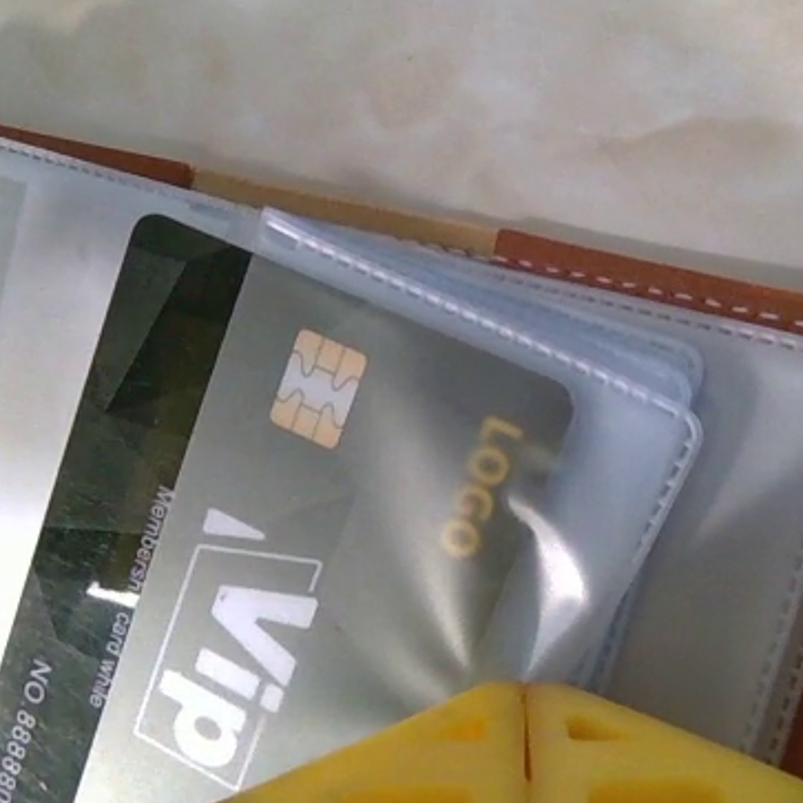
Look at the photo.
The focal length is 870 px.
Operator: Does the sleeve seen at column 253, row 593 sit on the left-hand side of the gripper in this picture? Write 1 for yes and 0 for no.
Robot: 1
Operator: how much up/down does the arm need to go, in the gripper frame, to face the sleeve seen at column 253, row 593 straight on
Robot: Moving 11 mm up aligns it.
